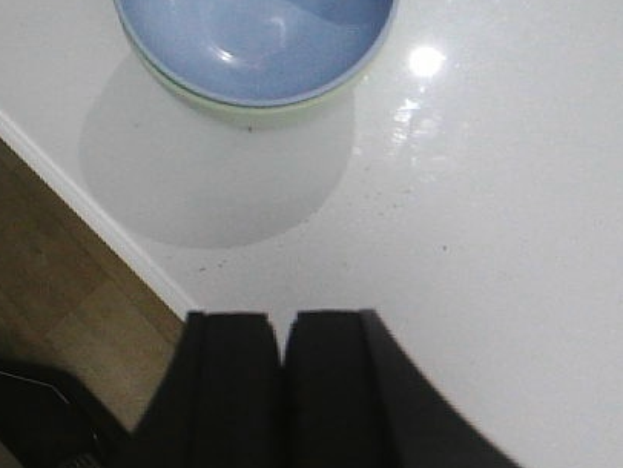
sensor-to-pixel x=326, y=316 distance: 11.5 centimeters
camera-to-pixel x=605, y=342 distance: 37.4 centimeters
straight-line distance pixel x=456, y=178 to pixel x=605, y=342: 10.3 centimeters
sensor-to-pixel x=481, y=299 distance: 37.6 centimeters
